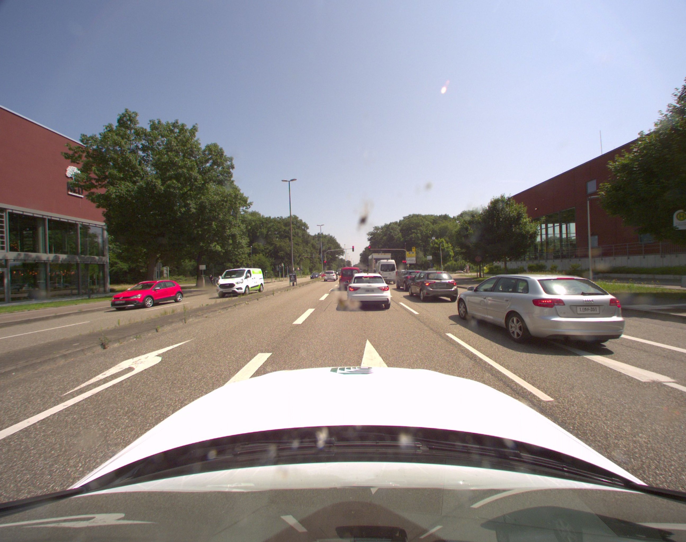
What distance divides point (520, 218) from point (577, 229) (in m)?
11.3

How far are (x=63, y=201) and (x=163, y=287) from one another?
1739 cm

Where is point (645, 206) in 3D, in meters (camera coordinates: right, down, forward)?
(12.22, -2.57, 10.55)

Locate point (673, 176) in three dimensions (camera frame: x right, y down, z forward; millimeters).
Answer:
(12533, -3549, 9888)

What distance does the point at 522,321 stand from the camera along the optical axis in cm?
519

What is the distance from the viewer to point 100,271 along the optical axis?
2611 centimetres

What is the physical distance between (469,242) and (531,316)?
28100 millimetres

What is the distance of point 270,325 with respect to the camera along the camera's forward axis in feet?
23.5

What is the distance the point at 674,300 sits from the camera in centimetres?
952

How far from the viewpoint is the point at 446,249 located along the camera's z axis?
52.8 metres

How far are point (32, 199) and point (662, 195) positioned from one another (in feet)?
127

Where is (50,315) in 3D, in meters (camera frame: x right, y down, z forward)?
(-13.80, 2.09, 11.90)

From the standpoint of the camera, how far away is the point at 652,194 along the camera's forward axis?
34.1ft

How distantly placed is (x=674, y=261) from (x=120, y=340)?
32.3 metres

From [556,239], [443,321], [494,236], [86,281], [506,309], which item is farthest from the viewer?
[556,239]

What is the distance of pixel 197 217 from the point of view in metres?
23.7

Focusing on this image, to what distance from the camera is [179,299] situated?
54.6 ft

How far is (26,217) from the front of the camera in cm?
2320

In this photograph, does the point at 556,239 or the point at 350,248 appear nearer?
the point at 556,239

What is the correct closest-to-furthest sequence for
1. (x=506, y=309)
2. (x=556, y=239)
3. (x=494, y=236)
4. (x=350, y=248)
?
(x=506, y=309), (x=494, y=236), (x=556, y=239), (x=350, y=248)

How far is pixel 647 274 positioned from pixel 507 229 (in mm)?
10148

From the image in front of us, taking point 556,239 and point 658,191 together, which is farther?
point 556,239

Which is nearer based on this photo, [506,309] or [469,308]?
[506,309]
